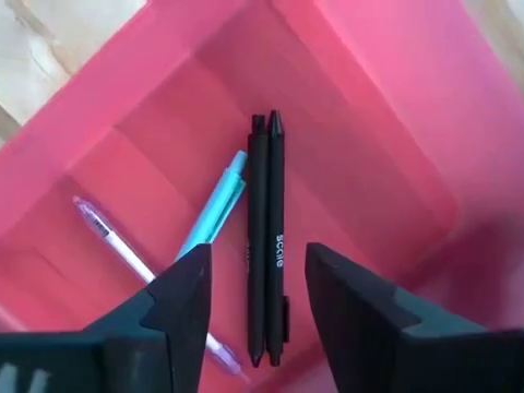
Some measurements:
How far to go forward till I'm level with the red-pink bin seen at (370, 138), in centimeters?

The axial distance from the jaws to the red-pink bin seen at (370, 138) is 8.9 cm.

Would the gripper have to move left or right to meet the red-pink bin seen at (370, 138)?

Relative to the gripper, the red-pink bin seen at (370, 138) is on the right.

